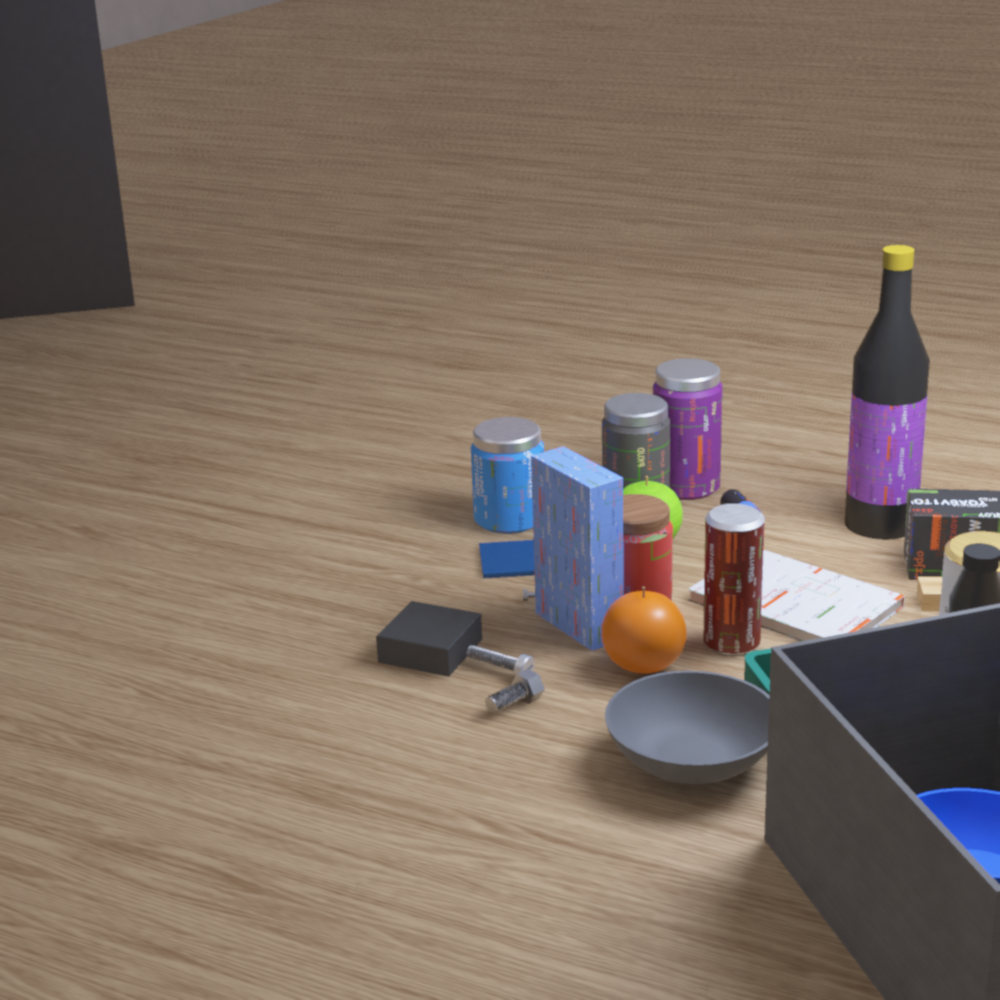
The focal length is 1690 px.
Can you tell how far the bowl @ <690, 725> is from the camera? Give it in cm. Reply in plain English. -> In this image, the depth of the bowl @ <690, 725> is roughly 144cm.
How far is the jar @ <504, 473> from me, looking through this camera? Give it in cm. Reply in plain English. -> The camera sees the jar @ <504, 473> at a depth of 177cm.
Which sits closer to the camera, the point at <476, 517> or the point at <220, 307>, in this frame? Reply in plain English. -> Of the point at <476, 517> and the point at <220, 307>, the shallower in depth is the point at <476, 517>.
